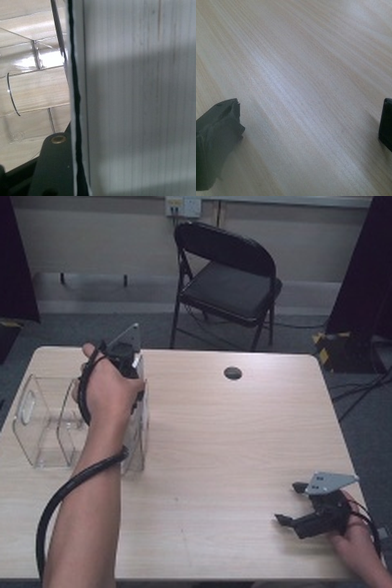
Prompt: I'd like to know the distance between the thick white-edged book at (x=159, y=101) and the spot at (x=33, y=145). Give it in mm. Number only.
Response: 265

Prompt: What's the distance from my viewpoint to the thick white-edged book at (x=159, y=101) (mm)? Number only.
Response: 53

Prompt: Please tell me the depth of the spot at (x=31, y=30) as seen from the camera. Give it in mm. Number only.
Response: 253

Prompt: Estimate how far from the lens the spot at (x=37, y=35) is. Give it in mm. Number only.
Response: 253

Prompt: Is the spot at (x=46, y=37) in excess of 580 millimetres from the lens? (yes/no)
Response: no

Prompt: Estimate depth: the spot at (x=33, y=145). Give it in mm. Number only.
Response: 280

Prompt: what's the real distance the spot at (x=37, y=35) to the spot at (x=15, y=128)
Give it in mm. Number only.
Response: 141

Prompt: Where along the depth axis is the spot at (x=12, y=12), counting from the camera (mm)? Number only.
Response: 252

